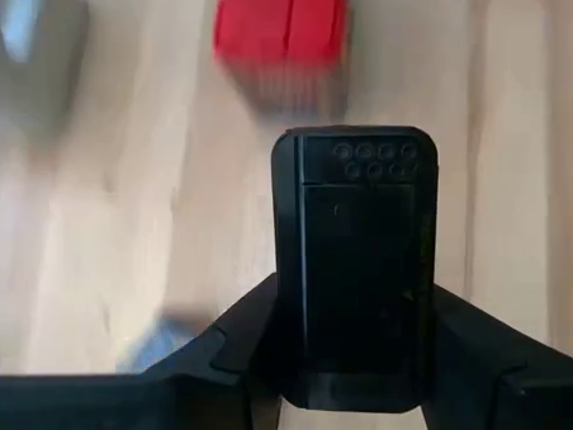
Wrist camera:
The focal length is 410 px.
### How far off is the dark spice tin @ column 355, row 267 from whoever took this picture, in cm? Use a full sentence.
Along the camera's viewing axis, the dark spice tin @ column 355, row 267 is 7.8 cm out.

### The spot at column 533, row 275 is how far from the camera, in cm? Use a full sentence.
The spot at column 533, row 275 appears at a camera distance of 23.3 cm.

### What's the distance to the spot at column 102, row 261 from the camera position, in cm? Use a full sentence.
Along the camera's viewing axis, the spot at column 102, row 261 is 28.0 cm out.

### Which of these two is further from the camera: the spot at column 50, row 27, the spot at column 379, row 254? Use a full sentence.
In this photo, of the spot at column 50, row 27 and the spot at column 379, row 254, the more distant one is the spot at column 50, row 27.

